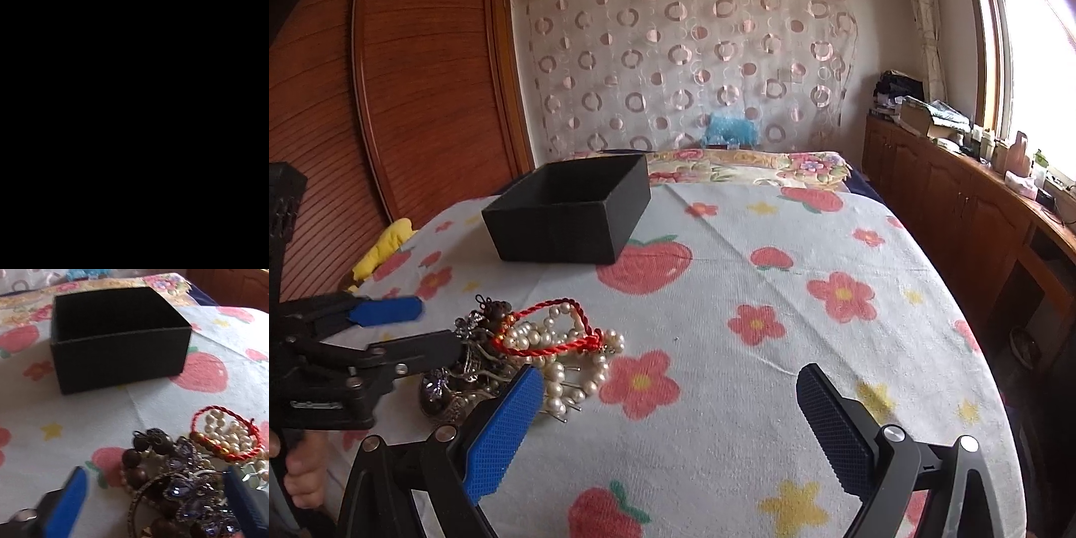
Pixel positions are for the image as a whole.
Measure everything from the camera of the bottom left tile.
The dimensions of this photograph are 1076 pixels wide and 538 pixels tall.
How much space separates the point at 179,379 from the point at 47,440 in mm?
142

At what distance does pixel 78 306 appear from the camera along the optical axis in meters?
0.268

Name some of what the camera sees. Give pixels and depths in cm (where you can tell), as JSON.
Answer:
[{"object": "red cord bracelet", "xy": [226, 432]}, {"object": "box", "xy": [119, 349], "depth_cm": 19.4}]

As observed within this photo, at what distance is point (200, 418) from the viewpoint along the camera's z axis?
0.198m

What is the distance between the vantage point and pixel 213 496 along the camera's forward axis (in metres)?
0.110

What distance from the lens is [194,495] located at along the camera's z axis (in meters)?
0.113

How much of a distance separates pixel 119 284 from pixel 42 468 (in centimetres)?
131.8

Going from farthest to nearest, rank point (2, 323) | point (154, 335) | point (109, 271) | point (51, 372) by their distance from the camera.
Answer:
1. point (109, 271)
2. point (2, 323)
3. point (51, 372)
4. point (154, 335)

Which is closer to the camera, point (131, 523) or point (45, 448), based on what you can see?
point (131, 523)

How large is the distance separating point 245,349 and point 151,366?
0.161 meters

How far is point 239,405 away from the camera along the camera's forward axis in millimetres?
212

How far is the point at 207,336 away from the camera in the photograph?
304 mm

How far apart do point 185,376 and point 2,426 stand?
0.626 feet

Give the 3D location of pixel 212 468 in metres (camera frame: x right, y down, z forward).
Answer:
(0.046, 0.039, 0.128)

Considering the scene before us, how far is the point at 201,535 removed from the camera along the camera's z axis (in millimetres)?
113

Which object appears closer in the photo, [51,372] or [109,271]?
[51,372]

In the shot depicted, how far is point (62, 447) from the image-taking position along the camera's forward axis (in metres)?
0.174

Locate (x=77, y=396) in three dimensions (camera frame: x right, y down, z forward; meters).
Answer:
(-0.054, -0.007, 0.214)
